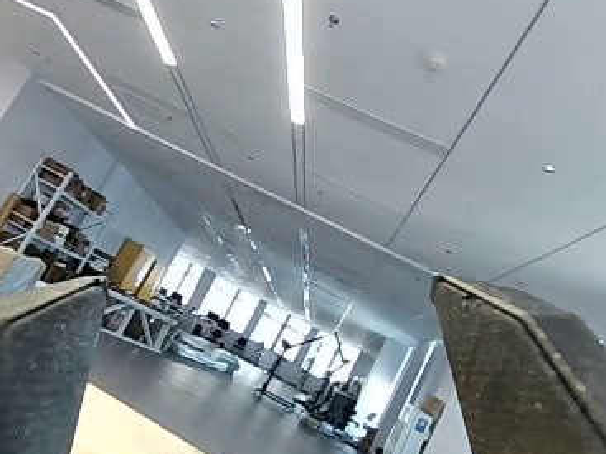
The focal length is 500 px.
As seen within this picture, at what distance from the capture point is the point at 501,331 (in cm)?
7.8

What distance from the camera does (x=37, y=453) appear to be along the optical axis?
0.241ft

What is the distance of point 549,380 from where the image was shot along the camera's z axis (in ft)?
0.22

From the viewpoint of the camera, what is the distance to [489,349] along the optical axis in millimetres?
80

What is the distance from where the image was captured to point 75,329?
8.4cm

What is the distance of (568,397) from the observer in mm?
67

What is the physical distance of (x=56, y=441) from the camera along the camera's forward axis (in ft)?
0.26

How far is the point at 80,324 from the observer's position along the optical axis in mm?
86

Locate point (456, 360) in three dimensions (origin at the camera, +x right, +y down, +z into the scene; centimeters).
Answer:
(2.8, 2.5, 9.3)

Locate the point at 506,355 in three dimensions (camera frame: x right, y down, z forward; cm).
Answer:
(2.9, 1.9, 7.5)

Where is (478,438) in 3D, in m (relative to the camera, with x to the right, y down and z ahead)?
(0.028, 0.034, 0.081)

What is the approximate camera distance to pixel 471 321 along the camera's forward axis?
0.286ft
